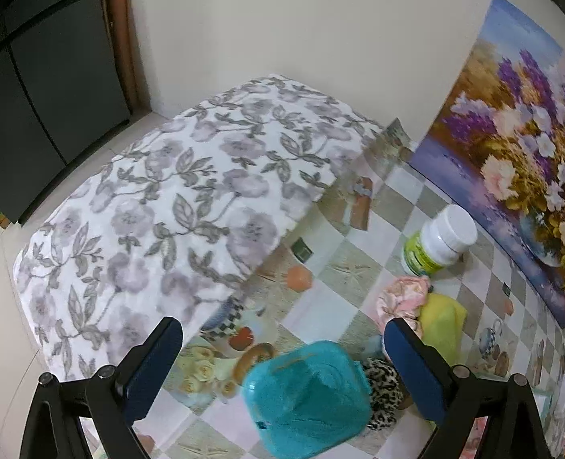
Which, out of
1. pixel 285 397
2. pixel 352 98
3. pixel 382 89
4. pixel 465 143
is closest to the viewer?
pixel 285 397

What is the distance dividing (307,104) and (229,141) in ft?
0.639

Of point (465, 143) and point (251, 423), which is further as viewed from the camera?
point (465, 143)

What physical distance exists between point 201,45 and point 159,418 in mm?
923

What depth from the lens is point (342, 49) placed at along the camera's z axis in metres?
0.414

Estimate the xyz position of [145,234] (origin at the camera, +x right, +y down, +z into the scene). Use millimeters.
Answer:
(-172, 3, 277)

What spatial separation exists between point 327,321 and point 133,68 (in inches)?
56.10

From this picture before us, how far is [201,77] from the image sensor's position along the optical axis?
0.719m

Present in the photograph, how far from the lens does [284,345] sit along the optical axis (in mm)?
231

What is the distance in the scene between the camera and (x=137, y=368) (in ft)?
0.208

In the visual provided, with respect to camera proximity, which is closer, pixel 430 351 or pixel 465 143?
pixel 430 351

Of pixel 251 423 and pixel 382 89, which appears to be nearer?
pixel 251 423

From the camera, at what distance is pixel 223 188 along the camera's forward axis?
12.78 inches

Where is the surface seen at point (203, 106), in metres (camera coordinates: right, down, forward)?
(-0.153, -0.245, 0.426)

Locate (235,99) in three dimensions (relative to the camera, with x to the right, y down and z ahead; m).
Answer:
(-0.094, -0.265, 0.444)

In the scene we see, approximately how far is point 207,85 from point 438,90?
719 mm

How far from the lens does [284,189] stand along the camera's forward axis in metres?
0.333

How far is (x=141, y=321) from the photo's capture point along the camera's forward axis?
0.224 m

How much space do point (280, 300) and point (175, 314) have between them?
116mm

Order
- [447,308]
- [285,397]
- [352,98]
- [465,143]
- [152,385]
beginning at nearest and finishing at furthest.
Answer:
[152,385], [285,397], [447,308], [465,143], [352,98]

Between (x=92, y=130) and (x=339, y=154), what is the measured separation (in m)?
1.204

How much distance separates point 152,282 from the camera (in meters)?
0.248

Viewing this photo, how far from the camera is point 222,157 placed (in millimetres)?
354
